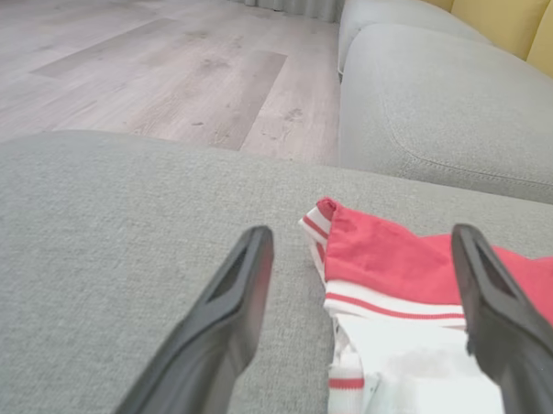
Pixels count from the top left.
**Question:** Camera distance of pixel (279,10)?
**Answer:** Its depth is about 135.9 inches.

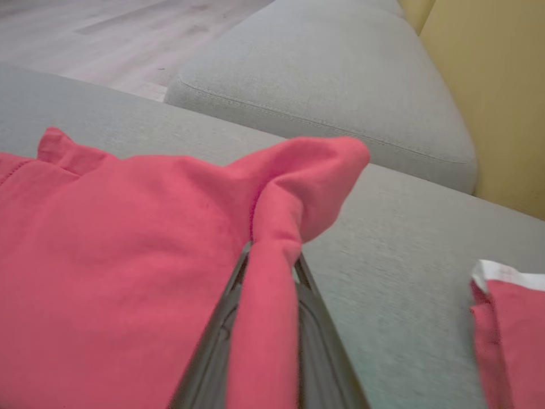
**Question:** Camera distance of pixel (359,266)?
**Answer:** Its depth is about 7.6 inches.

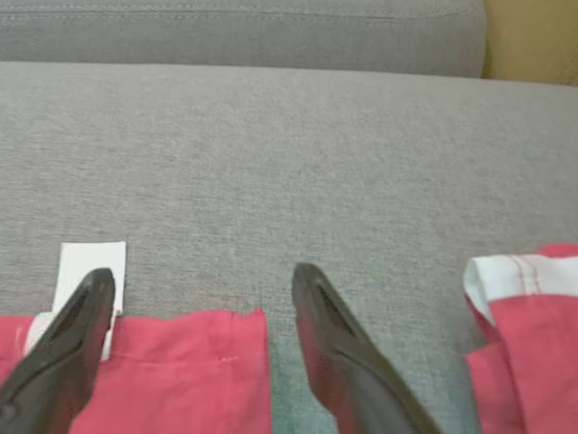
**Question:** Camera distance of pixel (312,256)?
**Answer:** Its depth is about 7.1 inches.

